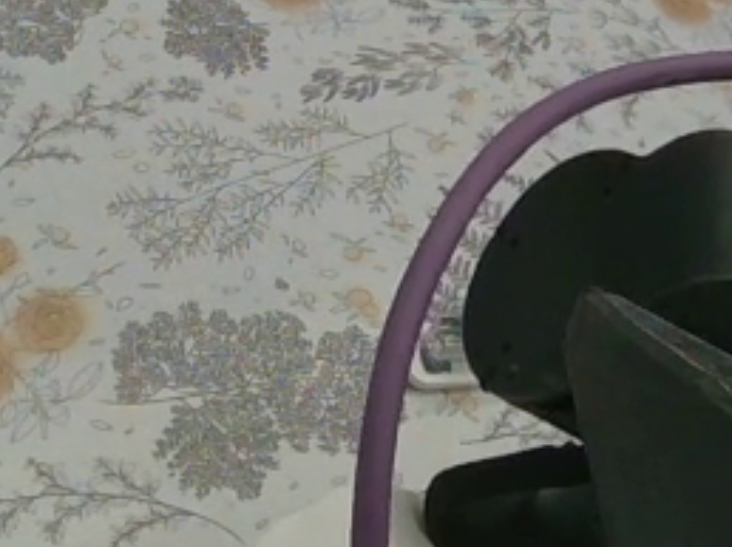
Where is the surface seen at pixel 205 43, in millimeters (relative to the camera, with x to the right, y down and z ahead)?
(-84, -120, 570)

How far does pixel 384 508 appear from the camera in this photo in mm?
206

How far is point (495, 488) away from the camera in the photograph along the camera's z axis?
298 millimetres

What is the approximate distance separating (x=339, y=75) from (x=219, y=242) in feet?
0.430

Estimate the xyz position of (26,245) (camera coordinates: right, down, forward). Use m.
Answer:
(-0.149, -0.012, 0.477)

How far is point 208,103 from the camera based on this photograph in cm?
54.9

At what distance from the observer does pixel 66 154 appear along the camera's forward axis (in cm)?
50.8

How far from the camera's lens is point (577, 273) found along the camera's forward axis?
227 millimetres

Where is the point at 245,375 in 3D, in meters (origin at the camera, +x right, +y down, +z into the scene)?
(-0.052, 0.043, 0.479)

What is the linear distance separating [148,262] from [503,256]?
27.6cm

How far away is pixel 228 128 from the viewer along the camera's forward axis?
0.545 m

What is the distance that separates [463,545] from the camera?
290 mm

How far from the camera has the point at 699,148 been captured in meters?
0.217

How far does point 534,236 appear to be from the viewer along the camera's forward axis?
0.242 m

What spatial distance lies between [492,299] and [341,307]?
0.272 m
